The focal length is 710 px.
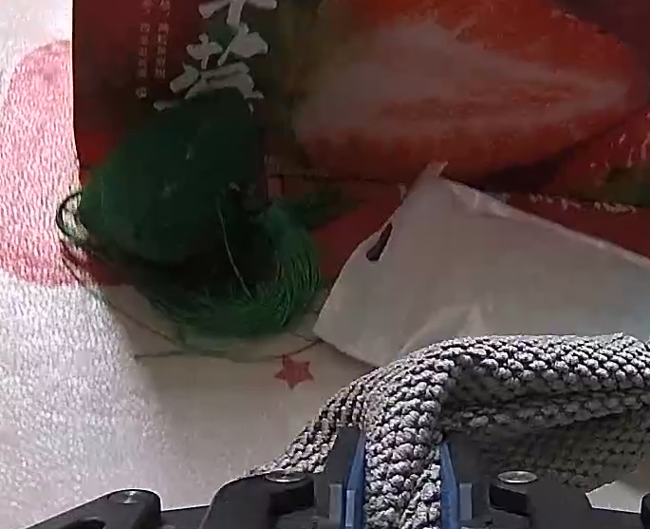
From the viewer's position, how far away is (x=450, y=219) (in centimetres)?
29.8

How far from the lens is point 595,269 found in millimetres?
295

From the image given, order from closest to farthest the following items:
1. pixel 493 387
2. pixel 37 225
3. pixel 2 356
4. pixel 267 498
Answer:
pixel 267 498, pixel 493 387, pixel 2 356, pixel 37 225

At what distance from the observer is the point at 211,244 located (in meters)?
0.24

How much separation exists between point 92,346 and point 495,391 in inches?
5.61

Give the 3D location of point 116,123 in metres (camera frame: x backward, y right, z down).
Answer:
(-0.278, -0.086, -0.057)

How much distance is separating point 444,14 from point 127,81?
0.410ft

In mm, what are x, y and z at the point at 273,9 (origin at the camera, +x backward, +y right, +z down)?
(-250, -20, -93)

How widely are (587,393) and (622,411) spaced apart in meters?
0.01

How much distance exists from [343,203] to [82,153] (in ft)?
0.38

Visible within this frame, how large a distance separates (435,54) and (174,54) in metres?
0.10

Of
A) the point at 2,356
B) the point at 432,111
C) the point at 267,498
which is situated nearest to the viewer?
the point at 267,498

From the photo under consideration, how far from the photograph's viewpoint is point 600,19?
0.27 m

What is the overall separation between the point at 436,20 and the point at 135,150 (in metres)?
0.12

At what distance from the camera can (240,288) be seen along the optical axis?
0.25 metres

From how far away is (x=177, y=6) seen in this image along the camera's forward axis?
0.24 m

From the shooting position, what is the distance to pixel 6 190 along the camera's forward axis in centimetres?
27.6

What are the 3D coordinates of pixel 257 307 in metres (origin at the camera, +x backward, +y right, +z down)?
(-0.250, -0.024, 0.015)

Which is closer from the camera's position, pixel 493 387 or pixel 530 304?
pixel 493 387

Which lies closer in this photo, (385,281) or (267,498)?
(267,498)

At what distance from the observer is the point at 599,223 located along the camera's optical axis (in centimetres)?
33.8

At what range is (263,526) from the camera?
0.09m

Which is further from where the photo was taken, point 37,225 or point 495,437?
point 37,225
